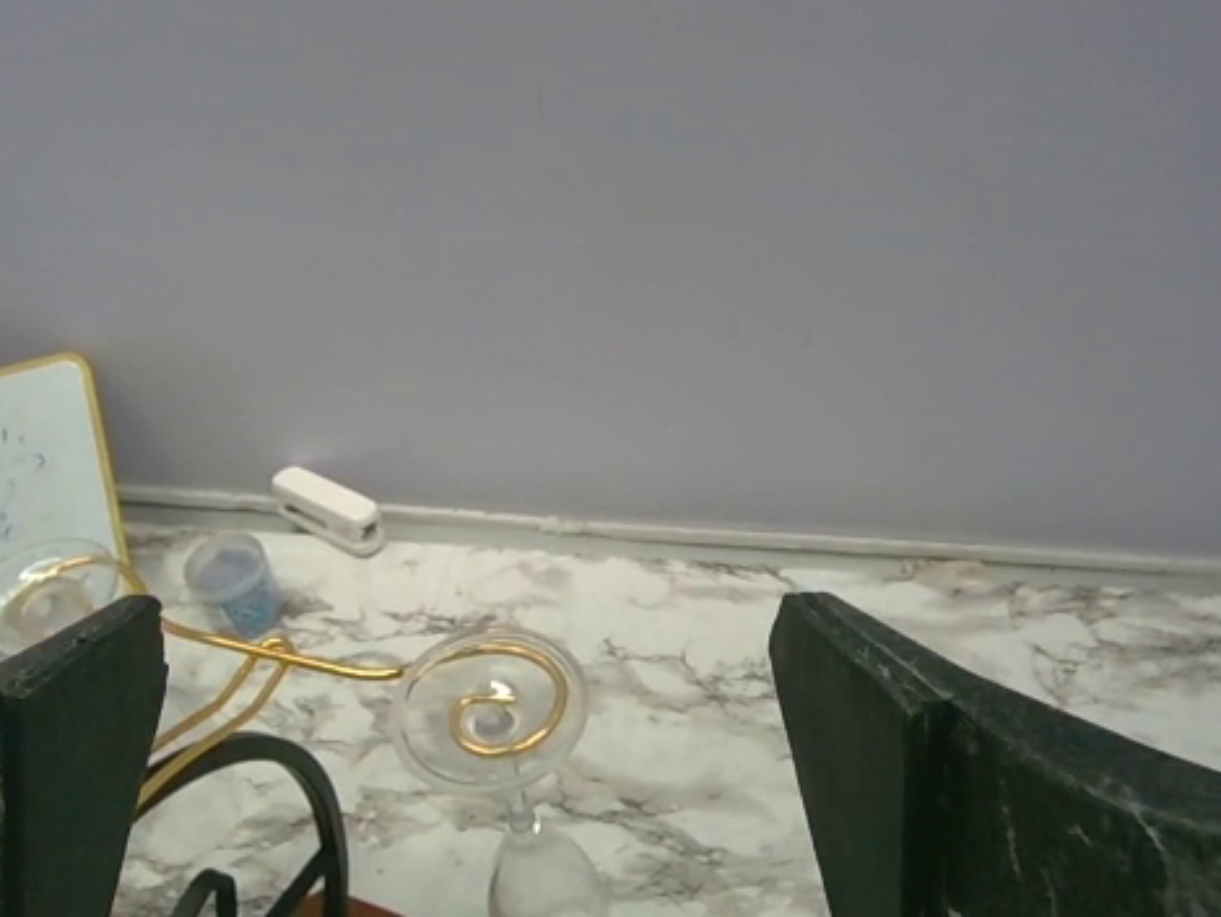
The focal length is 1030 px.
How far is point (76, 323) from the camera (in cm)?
77.6
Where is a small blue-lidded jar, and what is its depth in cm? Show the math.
Location: (227, 572)
Edge pixels: (201, 543), (277, 618)
Apparent span = √((277 - 201)² + (618 - 543)²) = 107 px
True span ≈ 7.8 cm
Depth = focal length · true span / apparent span = 1030 · 7.8 / 107 = 75.1 cm
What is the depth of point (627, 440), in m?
0.736
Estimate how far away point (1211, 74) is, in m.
0.489
